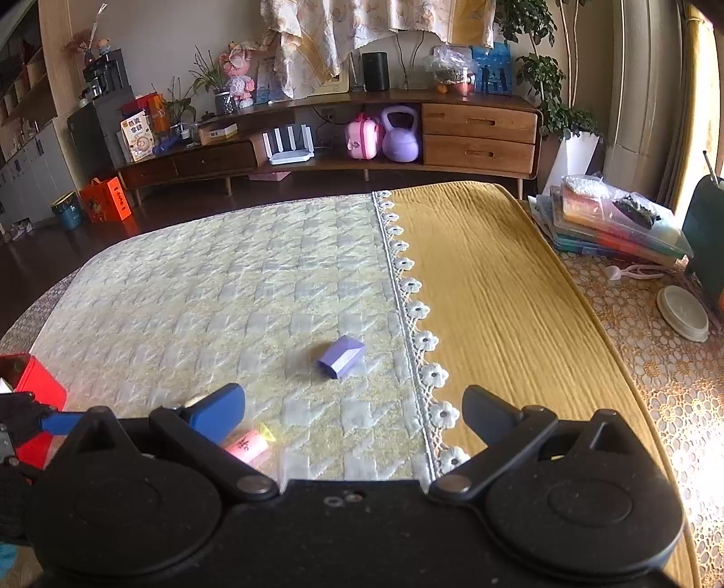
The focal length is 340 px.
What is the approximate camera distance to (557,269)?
0.317 metres

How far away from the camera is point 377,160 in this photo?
148.7 centimetres

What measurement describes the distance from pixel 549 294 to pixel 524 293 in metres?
0.027

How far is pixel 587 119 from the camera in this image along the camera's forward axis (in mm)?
1043

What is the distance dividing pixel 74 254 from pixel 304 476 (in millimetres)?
2441

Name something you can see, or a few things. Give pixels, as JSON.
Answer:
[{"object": "low wooden sideboard", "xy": [344, 136]}]

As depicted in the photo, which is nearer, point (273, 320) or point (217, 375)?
point (217, 375)

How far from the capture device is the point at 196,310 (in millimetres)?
331

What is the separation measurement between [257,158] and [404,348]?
1644mm

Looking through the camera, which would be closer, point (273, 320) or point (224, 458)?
point (224, 458)

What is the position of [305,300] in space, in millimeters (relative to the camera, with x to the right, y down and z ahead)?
(-48, -9, 325)

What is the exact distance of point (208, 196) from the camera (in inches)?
72.26

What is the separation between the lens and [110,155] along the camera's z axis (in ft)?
5.530

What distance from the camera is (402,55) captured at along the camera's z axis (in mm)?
1342

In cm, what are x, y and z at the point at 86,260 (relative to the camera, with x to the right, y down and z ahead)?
(-166.0, -30.0, 157.6)

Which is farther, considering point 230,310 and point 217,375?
point 230,310

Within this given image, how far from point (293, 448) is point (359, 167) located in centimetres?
149.7

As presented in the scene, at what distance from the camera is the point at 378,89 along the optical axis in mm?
1421
